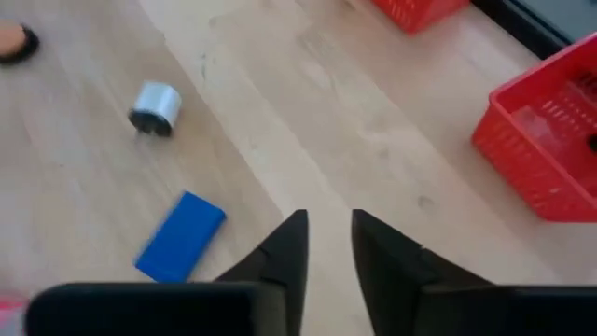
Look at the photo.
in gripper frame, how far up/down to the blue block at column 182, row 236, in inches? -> Down by 2.4 inches
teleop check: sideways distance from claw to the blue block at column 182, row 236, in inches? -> Left by 3.7 inches
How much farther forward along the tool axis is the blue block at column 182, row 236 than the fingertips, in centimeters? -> 8.3 centimeters
